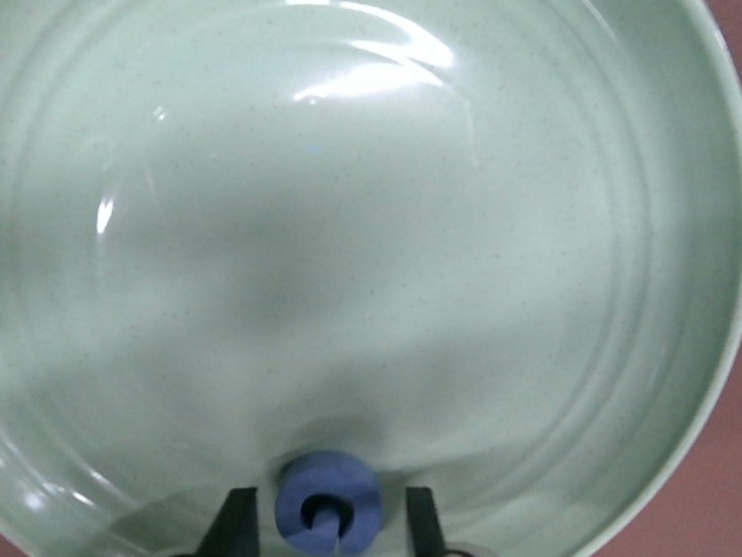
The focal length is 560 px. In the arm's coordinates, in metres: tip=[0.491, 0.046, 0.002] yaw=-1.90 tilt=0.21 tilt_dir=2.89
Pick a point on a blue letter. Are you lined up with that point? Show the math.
Blue letter: pixel (325, 506)
Going straight down, the gripper lands at: (330, 515)
Gap right in the image ≈ -0.001 m
Gap up in the image ≈ 0.006 m
Image right, in the arm's axes = (cos(yaw), sin(yaw)) = (cos(-1.90), sin(-1.90)) = (-0.323, -0.946)
Image up, in the arm's axes = (-sin(yaw), cos(yaw)) = (0.946, -0.323)
Move = gap right × image right + gap up × image up = -0.001 × (-0.323, -0.946) + 0.006 × (0.946, -0.323) = (0.006, -0.001) m
New position = tip + move = (0.491, 0.046) + (0.006, -0.001) = (0.497, 0.045) m
Length of the move = √(0.006² + (-0.001)²) = 0.006 m
Lined up (within 0.02 m)? 0.006 < 0.02, so yes
